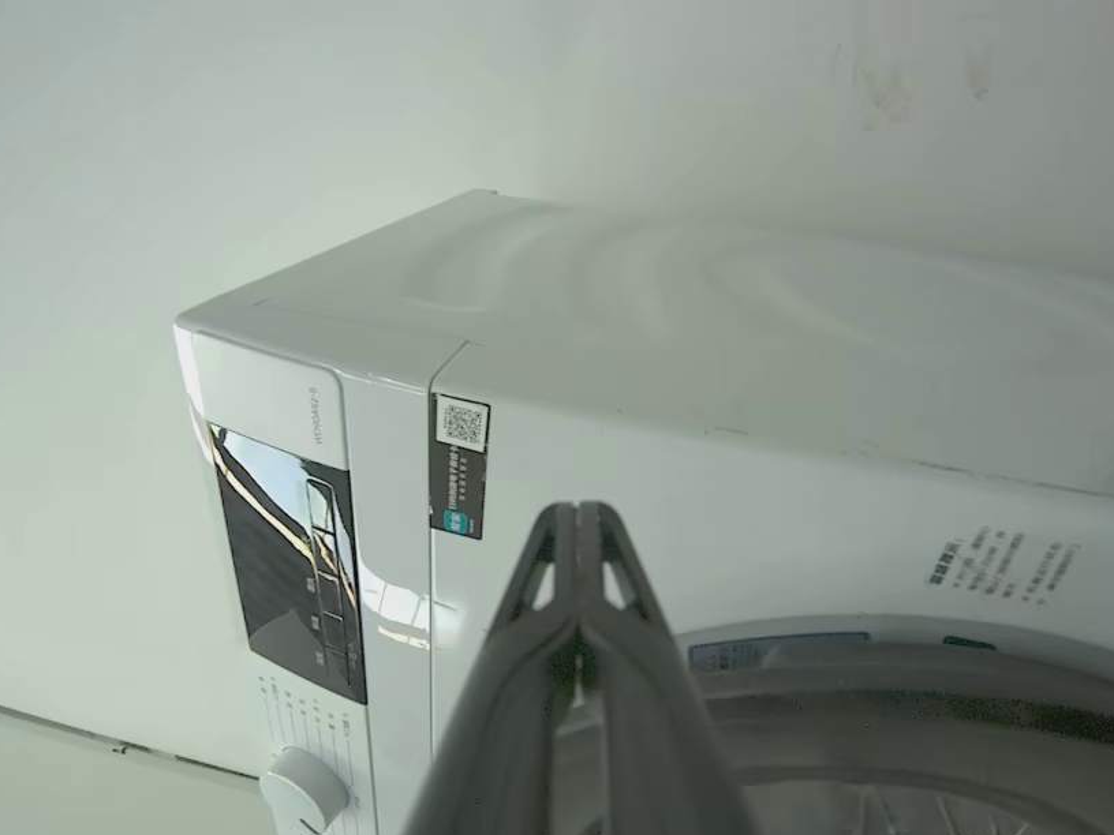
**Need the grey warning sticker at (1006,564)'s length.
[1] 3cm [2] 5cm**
[2]

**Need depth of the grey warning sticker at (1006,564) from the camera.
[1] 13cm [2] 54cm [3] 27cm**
[3]

